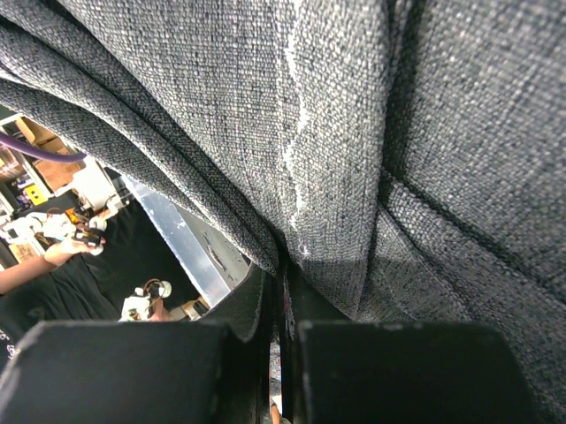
(1) How far does the camera sit from pixel (362, 212)?
Solution: 98 mm.
(2) distance from pixel (118, 215) to pixel (87, 25)?
Solution: 1027 mm.
(3) which one is more distant pixel (87, 25) or pixel (118, 215)
Solution: Pixel (118, 215).
